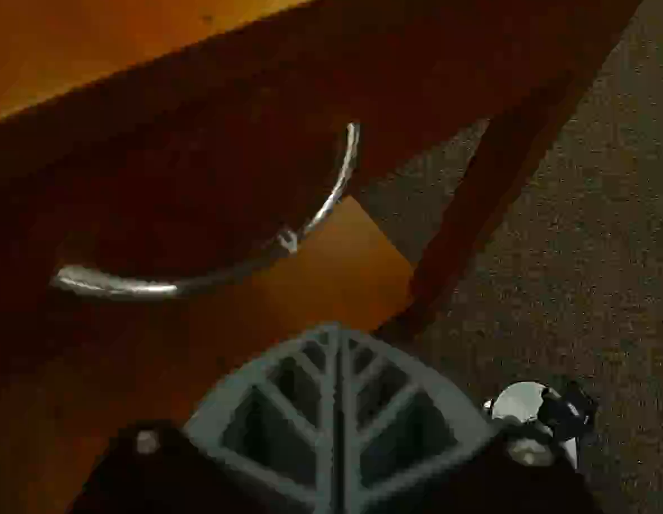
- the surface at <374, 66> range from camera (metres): 0.17
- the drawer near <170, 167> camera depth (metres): 0.15
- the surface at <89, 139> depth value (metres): 0.12
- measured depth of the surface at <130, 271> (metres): 0.18
